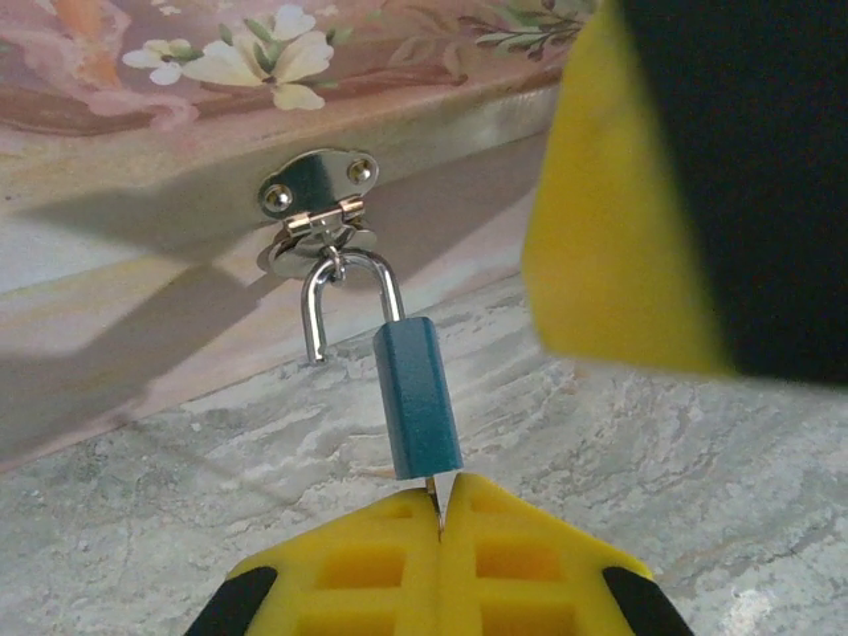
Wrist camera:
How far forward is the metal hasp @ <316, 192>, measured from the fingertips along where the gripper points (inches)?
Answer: About 0.9 inches
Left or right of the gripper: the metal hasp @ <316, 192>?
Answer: Left
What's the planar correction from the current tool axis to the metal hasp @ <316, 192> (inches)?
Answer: 0.9 inches to the left, then 2.1 inches up
